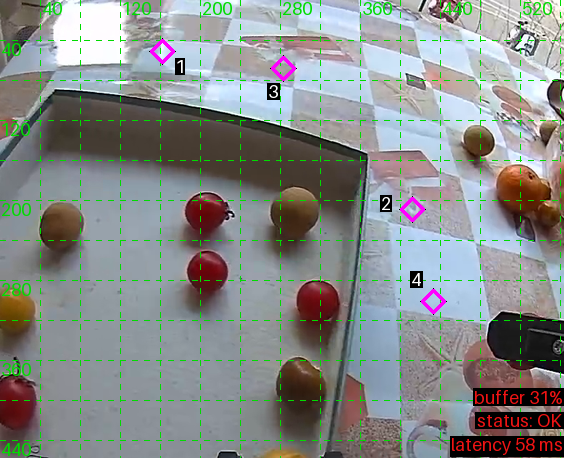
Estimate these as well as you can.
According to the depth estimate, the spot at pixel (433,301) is 251 mm from the camera.
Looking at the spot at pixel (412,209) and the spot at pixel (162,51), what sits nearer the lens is the spot at pixel (412,209).
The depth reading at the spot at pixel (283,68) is 372 mm.
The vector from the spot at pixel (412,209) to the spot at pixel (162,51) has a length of 250 mm.
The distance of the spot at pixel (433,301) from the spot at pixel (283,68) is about 235 mm.
